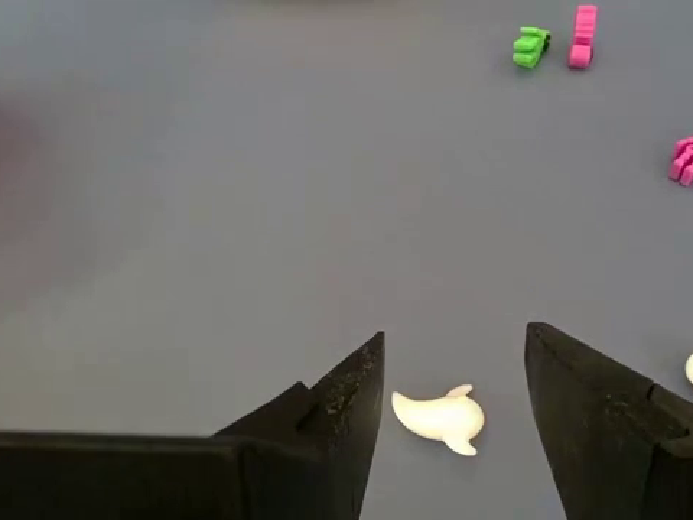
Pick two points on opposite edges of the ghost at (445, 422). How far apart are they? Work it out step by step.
Physical size ~ 2.6 cm
Endpoints: (404, 427), (484, 418)
Size in the image = sqrt((484 - 404)**2 + (427 - 418)**2) = 81 px
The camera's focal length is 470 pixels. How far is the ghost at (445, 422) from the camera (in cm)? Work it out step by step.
Distance = focal length * physical size / size in the image = 470 * 2.6 / 81 = 15.1 cm
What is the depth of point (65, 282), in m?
0.203
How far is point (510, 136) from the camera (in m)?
0.234
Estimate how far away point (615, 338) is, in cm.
17.1
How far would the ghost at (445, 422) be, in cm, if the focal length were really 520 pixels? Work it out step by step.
Distance = focal length * physical size / size in the image = 520 * 2.6 / 81 = 16.7 cm
